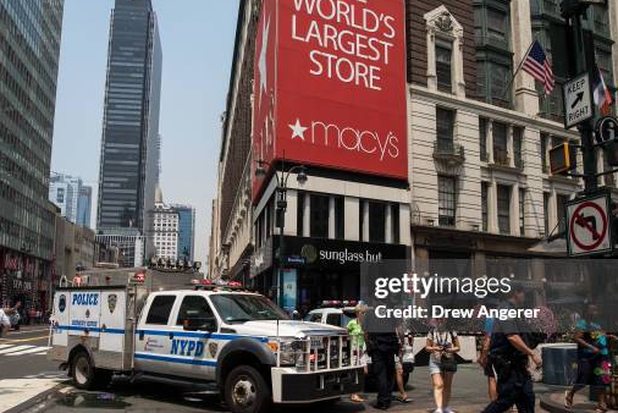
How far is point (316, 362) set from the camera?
9.47 meters

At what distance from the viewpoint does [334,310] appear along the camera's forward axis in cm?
1421

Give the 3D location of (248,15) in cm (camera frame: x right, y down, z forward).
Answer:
(-533, -1682, 5177)

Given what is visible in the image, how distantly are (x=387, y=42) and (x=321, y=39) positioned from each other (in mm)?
4071

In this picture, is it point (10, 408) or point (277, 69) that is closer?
point (10, 408)

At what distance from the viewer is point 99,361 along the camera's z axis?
1186cm

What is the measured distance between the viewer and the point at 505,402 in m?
7.39

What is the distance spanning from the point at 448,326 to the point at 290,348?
3136 mm

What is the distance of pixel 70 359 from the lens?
41.8 ft

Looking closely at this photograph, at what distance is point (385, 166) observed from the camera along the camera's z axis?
30815 millimetres

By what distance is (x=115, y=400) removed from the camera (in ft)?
36.6

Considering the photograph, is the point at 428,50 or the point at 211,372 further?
the point at 428,50

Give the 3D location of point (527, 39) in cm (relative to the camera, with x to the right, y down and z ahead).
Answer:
(1356, -1038, 3709)

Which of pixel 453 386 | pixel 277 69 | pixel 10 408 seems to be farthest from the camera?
pixel 277 69

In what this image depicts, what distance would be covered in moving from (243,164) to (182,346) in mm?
39490

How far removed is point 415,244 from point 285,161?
871cm

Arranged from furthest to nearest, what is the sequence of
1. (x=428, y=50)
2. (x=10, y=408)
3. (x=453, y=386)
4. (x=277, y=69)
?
(x=428, y=50) → (x=277, y=69) → (x=453, y=386) → (x=10, y=408)

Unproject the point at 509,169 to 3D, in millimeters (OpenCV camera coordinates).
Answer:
(11731, -2174, 34700)

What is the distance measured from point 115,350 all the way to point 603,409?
8868 mm

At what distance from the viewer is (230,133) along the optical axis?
79.2m

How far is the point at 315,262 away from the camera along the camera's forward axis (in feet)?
92.6

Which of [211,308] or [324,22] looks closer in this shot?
[211,308]

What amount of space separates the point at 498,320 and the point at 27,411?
25.3 ft
